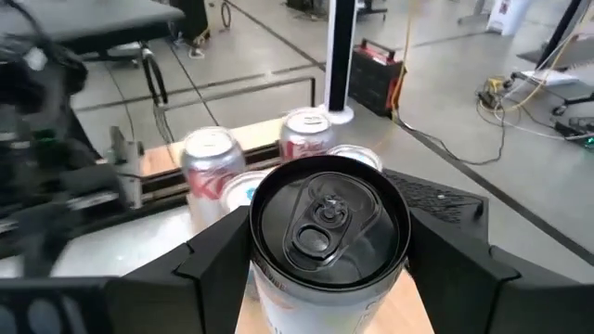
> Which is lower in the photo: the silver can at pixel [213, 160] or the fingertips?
the fingertips
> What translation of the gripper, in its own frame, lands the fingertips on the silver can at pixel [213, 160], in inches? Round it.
left: 4 inches / down: 2 inches / forward: 7 inches
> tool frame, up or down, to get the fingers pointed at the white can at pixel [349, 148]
down
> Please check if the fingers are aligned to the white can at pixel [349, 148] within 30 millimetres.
no
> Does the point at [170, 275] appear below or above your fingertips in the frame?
below
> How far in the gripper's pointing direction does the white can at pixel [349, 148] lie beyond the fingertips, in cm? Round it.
~18 centimetres
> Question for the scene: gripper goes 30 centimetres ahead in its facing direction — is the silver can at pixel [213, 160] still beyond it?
no
